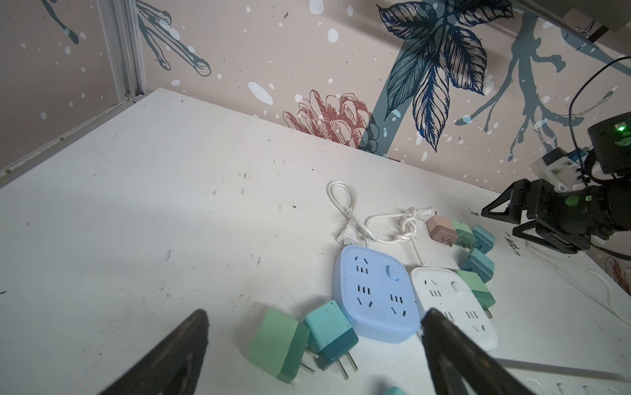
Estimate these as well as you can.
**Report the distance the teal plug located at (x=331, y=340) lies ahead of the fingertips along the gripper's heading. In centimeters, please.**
6.7

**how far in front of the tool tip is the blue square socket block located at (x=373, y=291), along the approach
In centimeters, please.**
12.1

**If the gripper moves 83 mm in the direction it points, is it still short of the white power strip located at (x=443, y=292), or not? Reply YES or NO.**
YES

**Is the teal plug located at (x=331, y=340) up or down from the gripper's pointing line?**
down

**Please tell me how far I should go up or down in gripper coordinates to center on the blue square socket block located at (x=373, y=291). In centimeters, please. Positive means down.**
12.5

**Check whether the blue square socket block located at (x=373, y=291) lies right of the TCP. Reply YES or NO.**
YES

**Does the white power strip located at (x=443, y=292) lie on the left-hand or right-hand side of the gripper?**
right

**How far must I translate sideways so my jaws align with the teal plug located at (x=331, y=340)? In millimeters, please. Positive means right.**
18

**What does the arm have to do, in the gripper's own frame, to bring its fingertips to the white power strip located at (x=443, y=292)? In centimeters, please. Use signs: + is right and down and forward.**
[17.3, 15.2, 14.1]

